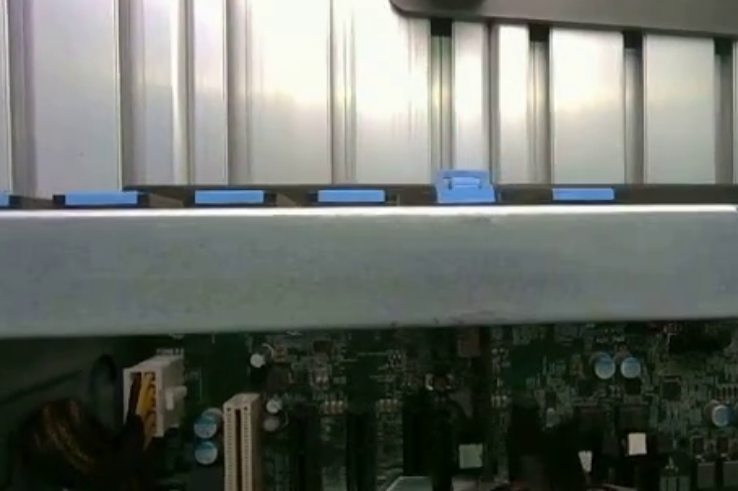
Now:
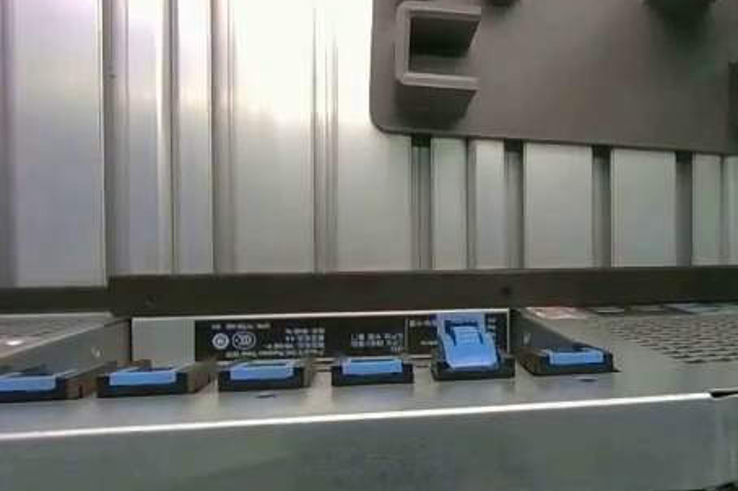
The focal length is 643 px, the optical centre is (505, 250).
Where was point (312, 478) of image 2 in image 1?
[266, 279]
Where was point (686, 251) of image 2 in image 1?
[726, 167]
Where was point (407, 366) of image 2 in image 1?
[391, 197]
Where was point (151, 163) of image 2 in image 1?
[167, 75]
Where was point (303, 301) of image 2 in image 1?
hidden
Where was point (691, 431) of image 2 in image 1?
[712, 248]
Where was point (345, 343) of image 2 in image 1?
hidden
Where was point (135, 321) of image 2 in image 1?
hidden
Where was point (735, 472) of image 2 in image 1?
out of view
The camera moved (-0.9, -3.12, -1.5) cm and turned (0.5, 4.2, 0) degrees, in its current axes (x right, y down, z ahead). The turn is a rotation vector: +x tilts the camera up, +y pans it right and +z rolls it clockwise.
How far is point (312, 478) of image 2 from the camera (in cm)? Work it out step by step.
Same point in image 1: (266, 279)
Lens distortion: small
With the camera's turn undone = (266, 279) rotated by (-0.5, -4.2, 0) degrees = (211, 286)
Parallax in y = 286 - 478 = -192 px
Pixels from centre = 286 - 250 = 36 px
Depth = (focal length · move down - pixels from centre · move ahead) / parallax = (643 · (-3.12) - 36 · (-1.5)) / (-192) = (-2006.16 - (-54)) / (-192) = -1952.16 / (-192) = 10.2 cm
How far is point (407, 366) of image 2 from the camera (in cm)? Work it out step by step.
Same point in image 1: (391, 197)
Lens distortion: small
With the camera's turn undone = (391, 197) rotated by (-0.5, -4.2, 0) degrees = (342, 202)
Parallax in y = 202 - 366 = -164 px
Pixels from centre = 202 - 250 = -48 px
Depth = (focal length · move down - pixels from centre · move ahead) / parallax = (643 · (-3.12) - (-48) · (-1.5)) / (-164) = (-2006.16 - 72) / (-164) = -2078.16 / (-164) = 12.7 cm
